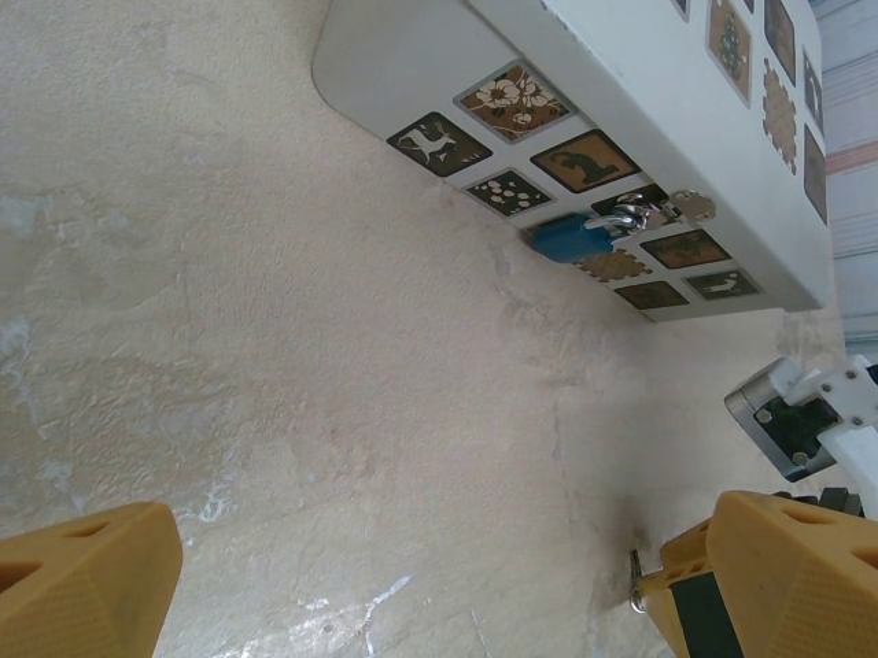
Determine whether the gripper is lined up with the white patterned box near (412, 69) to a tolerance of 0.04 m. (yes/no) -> No.
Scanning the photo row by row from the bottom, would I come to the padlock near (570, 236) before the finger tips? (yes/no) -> No.
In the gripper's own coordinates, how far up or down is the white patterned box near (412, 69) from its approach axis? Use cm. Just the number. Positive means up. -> 7.1
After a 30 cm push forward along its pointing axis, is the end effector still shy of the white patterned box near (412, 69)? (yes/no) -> No.
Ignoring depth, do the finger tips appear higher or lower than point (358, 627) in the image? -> Higher.
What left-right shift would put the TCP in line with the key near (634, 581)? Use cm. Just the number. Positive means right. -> 9.7
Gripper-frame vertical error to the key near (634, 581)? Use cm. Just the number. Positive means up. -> -15.5
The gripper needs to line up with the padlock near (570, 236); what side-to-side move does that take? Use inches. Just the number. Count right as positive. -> 2.1
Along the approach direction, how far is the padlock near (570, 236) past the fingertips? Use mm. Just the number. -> 145
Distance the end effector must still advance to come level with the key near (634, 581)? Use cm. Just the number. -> 11.0
